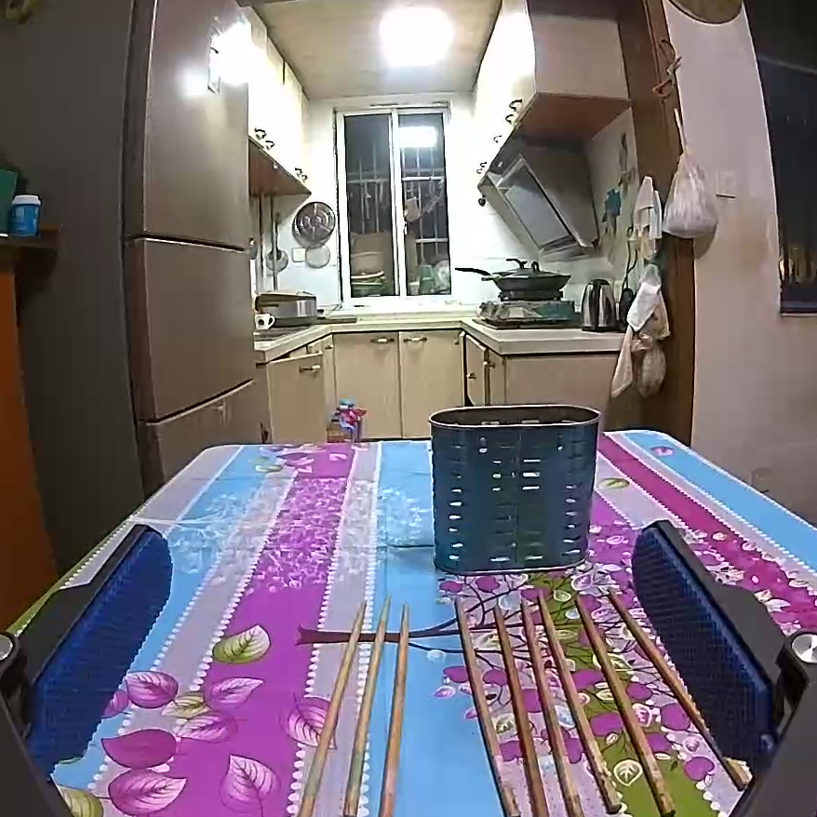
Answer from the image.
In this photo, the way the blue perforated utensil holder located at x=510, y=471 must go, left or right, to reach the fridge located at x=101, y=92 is left.
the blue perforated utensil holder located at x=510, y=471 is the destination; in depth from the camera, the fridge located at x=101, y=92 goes closer
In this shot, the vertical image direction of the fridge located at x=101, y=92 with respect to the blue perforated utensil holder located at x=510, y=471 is up.
